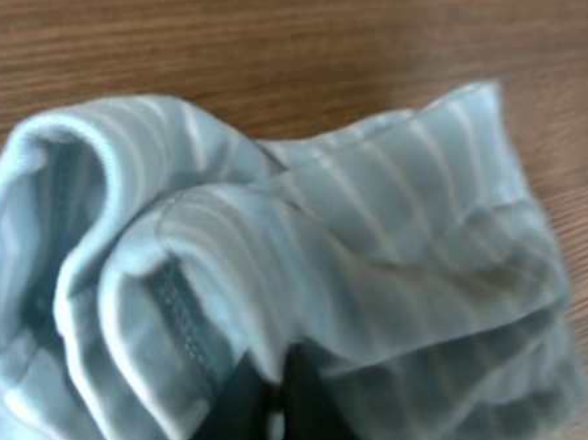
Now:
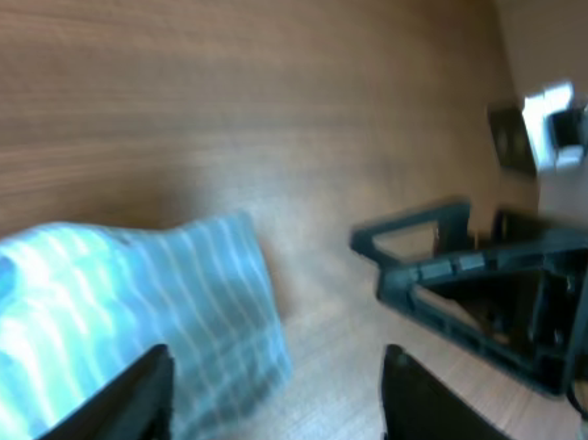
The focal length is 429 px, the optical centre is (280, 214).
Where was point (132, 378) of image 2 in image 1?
on the gripper
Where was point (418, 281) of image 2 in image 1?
moved
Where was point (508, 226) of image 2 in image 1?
out of view
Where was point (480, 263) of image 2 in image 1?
moved
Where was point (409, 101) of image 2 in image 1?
out of view
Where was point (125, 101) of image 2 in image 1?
out of view
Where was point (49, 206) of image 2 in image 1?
[56, 93]
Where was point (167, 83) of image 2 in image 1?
out of view
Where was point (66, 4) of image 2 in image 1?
out of view
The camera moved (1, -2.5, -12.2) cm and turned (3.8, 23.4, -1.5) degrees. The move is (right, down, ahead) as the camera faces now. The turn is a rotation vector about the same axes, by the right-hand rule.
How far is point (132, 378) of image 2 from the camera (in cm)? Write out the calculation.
In image 1: it moves with the camera, so can't triangulate
Estimated depth ~ 7.5 cm
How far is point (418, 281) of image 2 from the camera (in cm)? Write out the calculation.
In image 1: it moved, so can't triangulate
Estimated depth ~ 17.5 cm
